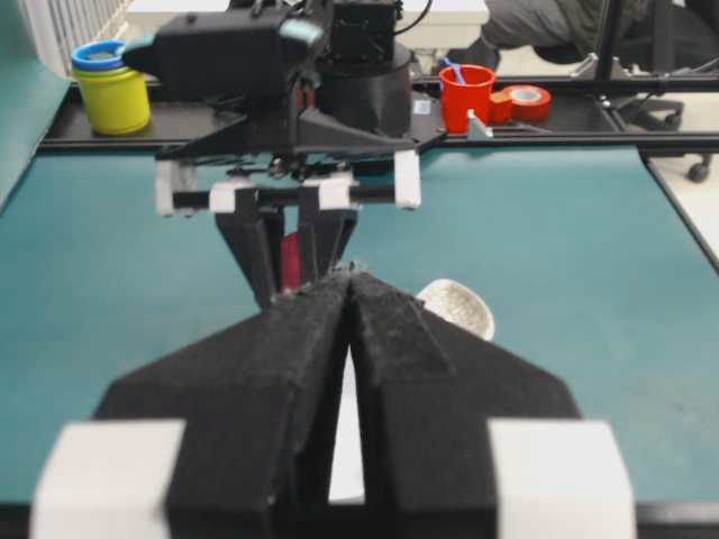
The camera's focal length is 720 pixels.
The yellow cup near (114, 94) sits seventy-seven centimetres from the camera.
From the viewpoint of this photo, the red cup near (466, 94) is seventy-eight centimetres away.
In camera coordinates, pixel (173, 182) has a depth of thirty-eight centimetres.
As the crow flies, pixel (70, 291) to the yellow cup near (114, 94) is twenty-nine centimetres.
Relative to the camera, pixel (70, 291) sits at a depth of fifty-seven centimetres.
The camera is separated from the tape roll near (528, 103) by eighty-two centimetres.
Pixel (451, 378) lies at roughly seven centimetres from the camera.
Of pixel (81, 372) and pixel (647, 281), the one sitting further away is pixel (647, 281).
